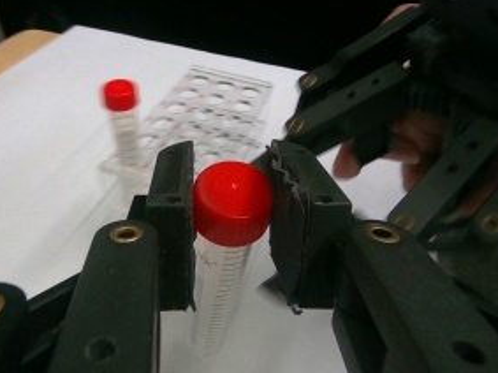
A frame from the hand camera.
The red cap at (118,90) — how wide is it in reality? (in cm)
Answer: 1.8 cm.
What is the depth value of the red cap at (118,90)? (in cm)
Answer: 22.0 cm.
